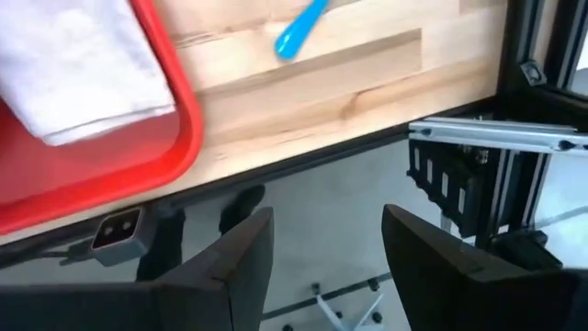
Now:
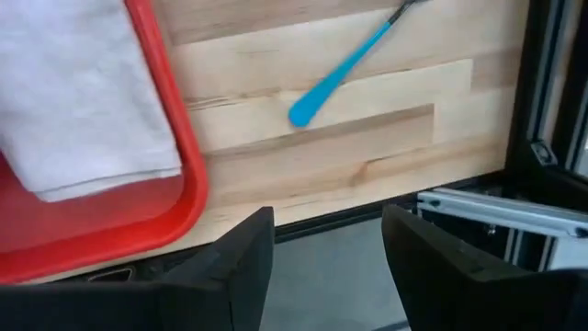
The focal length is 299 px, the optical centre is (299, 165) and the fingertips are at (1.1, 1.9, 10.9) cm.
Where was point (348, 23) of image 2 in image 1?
out of view
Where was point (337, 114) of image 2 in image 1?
[323, 45]
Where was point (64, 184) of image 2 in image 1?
[67, 127]
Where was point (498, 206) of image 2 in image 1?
[489, 129]
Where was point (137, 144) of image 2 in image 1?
[130, 85]
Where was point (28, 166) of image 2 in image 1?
[28, 110]
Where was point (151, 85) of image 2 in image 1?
[135, 22]
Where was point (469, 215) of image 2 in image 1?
[459, 141]
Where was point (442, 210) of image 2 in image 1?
[432, 138]
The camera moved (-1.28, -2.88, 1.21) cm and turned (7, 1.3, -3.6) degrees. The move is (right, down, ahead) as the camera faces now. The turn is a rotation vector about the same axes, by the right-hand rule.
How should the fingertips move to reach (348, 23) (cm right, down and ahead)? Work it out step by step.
Same point in image 1: out of view, so can't triangulate
Depth ≈ 24.2 cm
Right of the camera = (x - centre x) × depth / focal length = (348 - 299) × 24.2 / 299 = 4.0 cm
Down from the camera = (y - centre y) × depth / focal length = (23 - 165) × 24.2 / 299 = -11.5 cm
Offset = (right, down, depth) - fingertips = (4.0, -11.5, 24.2) - (1.1, 1.9, 10.9) = (2.9, -13.4, 13.3) cm
If I closed now, would that point be between the fingertips? no
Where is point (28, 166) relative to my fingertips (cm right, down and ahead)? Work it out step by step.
Same point in image 1: (28, 110)
Lens distortion: small
With the camera's turn undone = (28, 110) rotated by (-7, -1.3, 3.6) degrees = (23, 129)
Shift in y = 129 - 166 = -37 px
Pixels from centre = 129 - 165 = -36 px
Depth = (focal length × move down - pixels from centre × move ahead) / shift = (299 × (-2.88) - (-36) × 1.21) / (-37) = (-861.12 - (-43.56)) / (-37) = -817.56 / (-37) = 22.1 cm
Right of the camera ≈ -20.4 cm
Down from the camera ≈ 0.1 cm
Offset = (right, down, depth) - fingertips = (-20.4, 0.1, 22.1) - (1.1, 1.9, 10.9) = (-21.5, -1.8, 11.2) cm
If I closed now, would that point be between the fingertips? no
